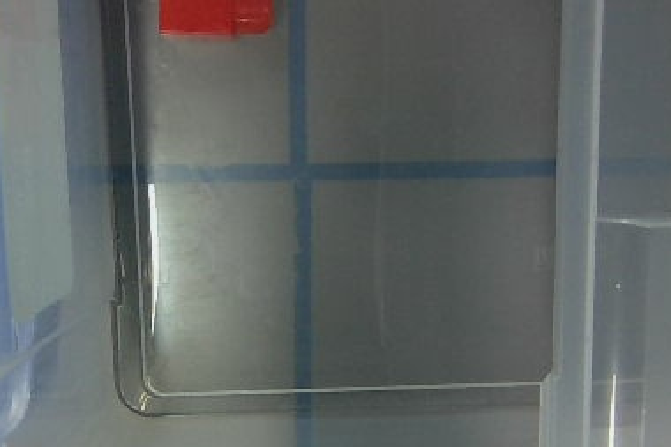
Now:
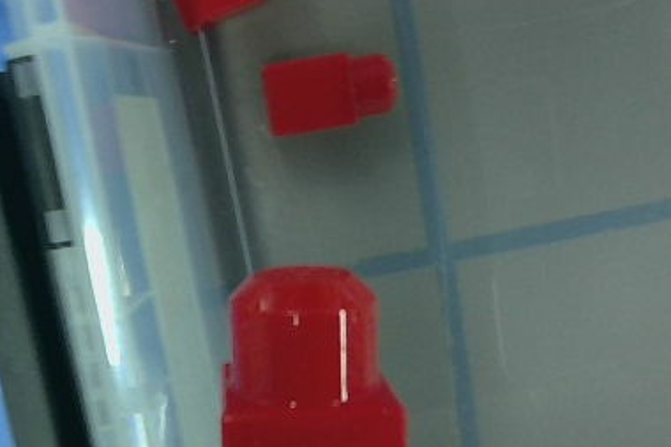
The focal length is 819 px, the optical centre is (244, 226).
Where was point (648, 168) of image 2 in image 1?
[488, 127]
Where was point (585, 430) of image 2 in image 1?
[401, 347]
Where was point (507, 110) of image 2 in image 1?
[373, 55]
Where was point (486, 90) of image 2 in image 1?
[358, 35]
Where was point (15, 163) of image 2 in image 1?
out of view
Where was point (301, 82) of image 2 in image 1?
out of view
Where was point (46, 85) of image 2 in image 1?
out of view
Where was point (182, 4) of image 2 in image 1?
out of view
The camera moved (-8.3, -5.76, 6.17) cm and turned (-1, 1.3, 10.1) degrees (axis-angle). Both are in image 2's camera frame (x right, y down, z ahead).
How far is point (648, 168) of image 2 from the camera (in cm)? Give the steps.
In image 1: (488, 127)
Lens distortion: small
Corrected for the turn = (488, 127) rotated by (1, -1.3, -10.1) degrees = (446, 74)
Parallax in x = 446 - 648 = -202 px
Pixels from centre = 446 - 244 = 202 px
Depth = (focal length * move right - pixels from centre * move ahead) / parallax = (819 * (-8.3) - 202 * 6.17) / (-202) = (-6797.7 - 1246.34) / (-202) = -8044.04 / (-202) = 39.8 cm
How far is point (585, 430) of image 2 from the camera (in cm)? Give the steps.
In image 1: (401, 347)
Lens distortion: small
Corrected for the turn = (401, 347) rotated by (1, -1.3, -10.1) degrees = (399, 304)
Parallax in x = 399 - 585 = -186 px
Pixels from centre = 399 - 244 = 155 px
Depth = (focal length * move right - pixels from centre * move ahead) / parallax = (819 * (-8.3) - 155 * 6.17) / (-186) = (-6797.7 - 956.35) / (-186) = -7754.05 / (-186) = 41.7 cm
